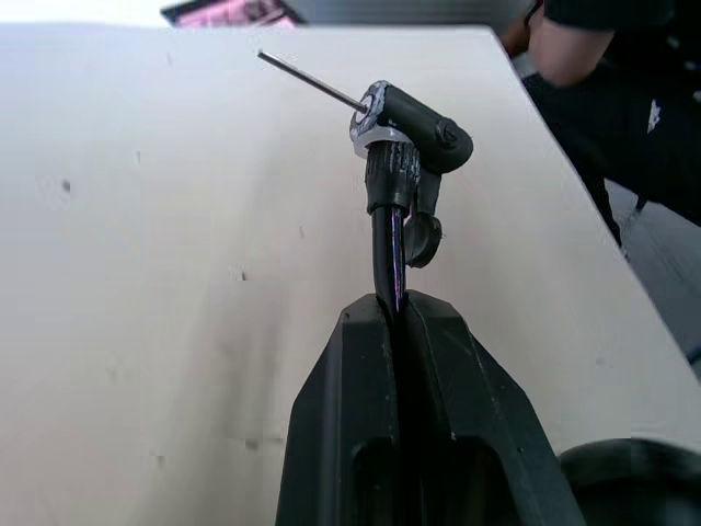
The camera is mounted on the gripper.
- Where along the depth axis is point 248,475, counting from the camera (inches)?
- The camera is 4.9 in from point 248,475.
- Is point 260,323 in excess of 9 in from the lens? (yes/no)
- no
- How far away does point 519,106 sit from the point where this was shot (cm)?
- Its depth is about 30.5 cm.
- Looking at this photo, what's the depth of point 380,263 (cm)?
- About 9.7 cm from the camera.
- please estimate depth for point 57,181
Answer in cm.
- Depth: 23.4 cm.
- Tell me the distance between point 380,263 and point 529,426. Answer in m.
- Just about 0.047 m.
